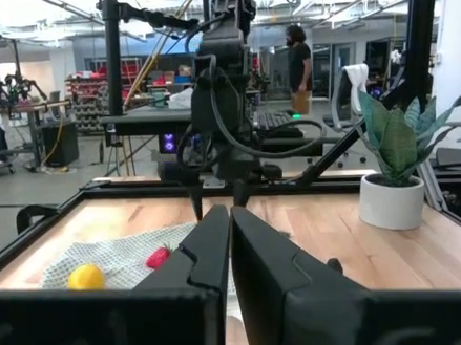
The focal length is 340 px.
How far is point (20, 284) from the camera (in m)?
0.47
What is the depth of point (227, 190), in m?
0.79
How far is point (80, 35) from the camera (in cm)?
477.9
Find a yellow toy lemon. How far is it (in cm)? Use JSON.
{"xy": [85, 279], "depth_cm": 40.3}
